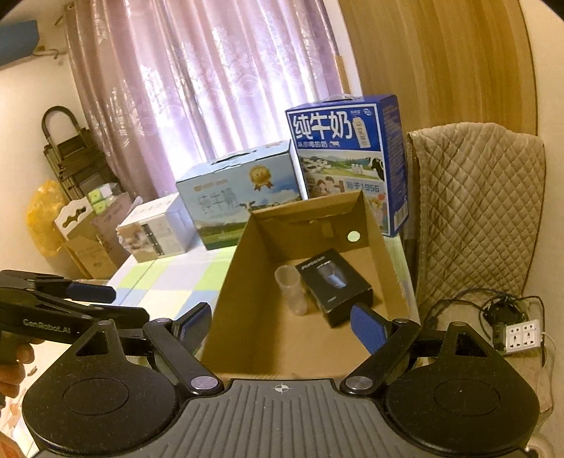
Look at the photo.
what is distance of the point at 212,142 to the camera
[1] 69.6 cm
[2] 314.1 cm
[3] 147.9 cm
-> 3
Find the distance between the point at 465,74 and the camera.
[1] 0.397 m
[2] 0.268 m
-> 1
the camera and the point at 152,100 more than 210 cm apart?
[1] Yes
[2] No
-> 2
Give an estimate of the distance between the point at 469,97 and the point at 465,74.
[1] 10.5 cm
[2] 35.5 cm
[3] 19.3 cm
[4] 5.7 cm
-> 4
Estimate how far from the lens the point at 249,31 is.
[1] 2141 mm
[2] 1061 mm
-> 2
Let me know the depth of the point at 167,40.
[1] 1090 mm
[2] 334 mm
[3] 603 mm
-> 1
